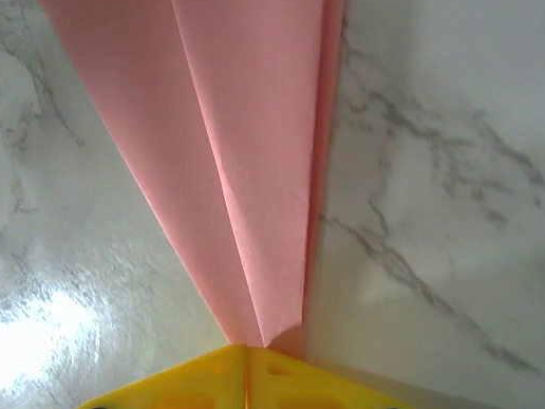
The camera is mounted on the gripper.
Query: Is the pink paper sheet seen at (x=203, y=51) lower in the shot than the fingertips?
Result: no
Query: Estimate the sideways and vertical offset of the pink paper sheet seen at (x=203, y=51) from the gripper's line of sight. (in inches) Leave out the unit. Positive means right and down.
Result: [-0.4, -2.6]
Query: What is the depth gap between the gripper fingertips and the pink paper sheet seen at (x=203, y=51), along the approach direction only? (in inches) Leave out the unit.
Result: 0.9
